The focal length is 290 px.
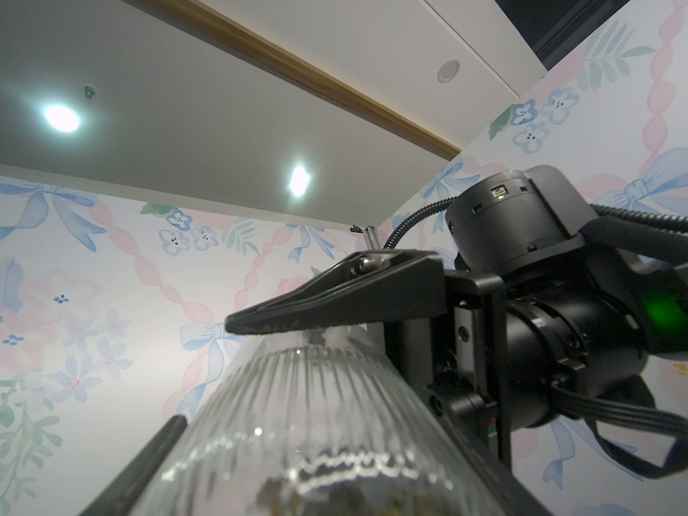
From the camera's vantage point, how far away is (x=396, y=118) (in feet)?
6.67

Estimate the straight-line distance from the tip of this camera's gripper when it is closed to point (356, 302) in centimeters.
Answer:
4.0

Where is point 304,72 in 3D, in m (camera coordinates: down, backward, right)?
(-0.951, -1.590, -0.221)

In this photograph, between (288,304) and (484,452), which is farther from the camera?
(288,304)

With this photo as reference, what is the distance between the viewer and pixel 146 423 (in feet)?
1.42

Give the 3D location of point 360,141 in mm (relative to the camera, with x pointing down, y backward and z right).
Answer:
(-779, -2090, 111)

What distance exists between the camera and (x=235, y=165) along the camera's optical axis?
1.95 m

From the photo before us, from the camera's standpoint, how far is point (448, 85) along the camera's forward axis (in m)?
1.99

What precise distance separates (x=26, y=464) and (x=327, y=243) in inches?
27.79

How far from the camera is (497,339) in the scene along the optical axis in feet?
0.35

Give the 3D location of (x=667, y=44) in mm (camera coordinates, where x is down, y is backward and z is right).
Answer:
(-325, -511, 523)

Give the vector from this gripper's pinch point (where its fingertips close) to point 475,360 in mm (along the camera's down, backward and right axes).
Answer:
(-16, -18, 56)

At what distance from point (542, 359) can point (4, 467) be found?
0.58 m

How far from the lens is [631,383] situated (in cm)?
14.5

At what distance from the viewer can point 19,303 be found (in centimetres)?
40.1

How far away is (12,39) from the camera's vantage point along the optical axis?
1.09 m

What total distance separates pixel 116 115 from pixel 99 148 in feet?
0.83

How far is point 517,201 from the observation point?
17.0 cm

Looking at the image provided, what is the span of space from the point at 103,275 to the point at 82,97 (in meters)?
1.41

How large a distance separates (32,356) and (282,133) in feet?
5.60

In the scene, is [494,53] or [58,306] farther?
[494,53]

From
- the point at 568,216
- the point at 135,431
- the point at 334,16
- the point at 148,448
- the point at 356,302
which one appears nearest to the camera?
the point at 148,448

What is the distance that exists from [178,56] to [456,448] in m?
1.77

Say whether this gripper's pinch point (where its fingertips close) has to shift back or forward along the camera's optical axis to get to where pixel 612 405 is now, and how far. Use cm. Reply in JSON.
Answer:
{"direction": "forward", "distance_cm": 3.2}

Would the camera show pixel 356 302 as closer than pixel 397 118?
Yes

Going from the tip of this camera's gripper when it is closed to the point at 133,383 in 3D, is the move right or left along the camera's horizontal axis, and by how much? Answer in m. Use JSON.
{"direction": "left", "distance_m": 0.338}

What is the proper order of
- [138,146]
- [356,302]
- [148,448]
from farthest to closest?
[138,146] → [356,302] → [148,448]
